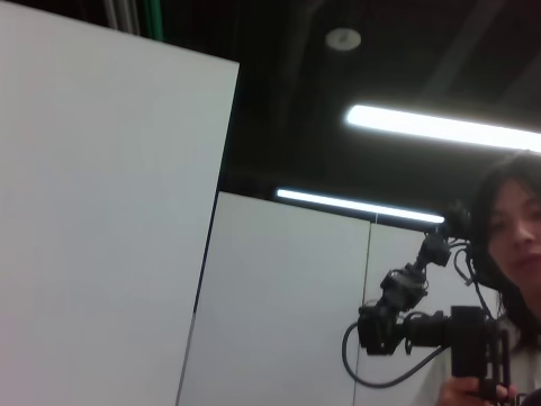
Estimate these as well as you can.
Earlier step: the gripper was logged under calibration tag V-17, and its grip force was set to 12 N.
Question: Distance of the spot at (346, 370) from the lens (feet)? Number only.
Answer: 4.8

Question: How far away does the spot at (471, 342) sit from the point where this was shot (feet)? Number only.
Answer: 2.9

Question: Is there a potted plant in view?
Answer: No, there isn't.

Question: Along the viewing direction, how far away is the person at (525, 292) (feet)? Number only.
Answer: 3.4

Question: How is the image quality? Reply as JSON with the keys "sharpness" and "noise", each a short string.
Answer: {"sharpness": "soft", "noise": "grainy in dark areas"}

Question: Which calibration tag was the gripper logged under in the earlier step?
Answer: The gripper was logged under calibration tag V-17.

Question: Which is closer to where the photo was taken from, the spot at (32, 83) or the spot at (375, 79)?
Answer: spot at (32, 83)

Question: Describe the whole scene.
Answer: The view looks up at tall white panels under a dark ceiling with bright strip lights. At the right edge, a person with dark hair is holding a black jointed mechanical device with cables.

